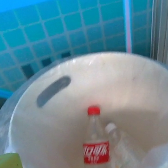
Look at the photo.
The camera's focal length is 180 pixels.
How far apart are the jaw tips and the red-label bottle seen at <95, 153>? The distance from the fingertips to the red-label bottle seen at <95, 153> is 12.4 inches.
